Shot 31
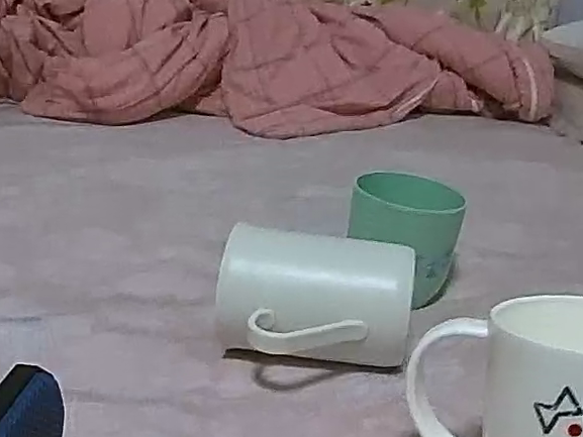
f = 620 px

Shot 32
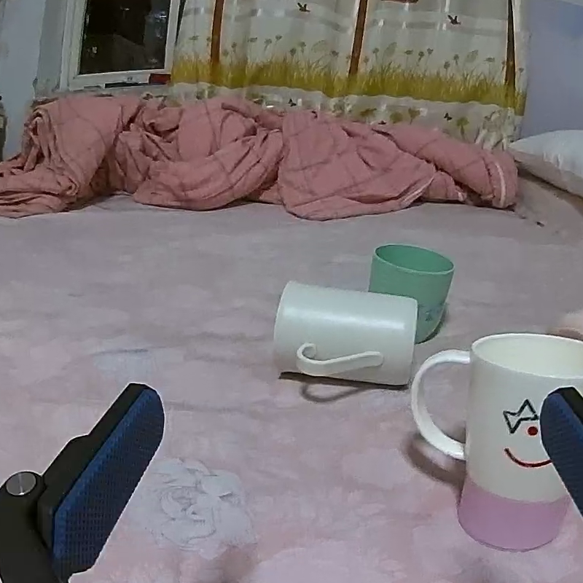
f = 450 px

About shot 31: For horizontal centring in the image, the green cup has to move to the left.
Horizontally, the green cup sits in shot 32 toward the right.
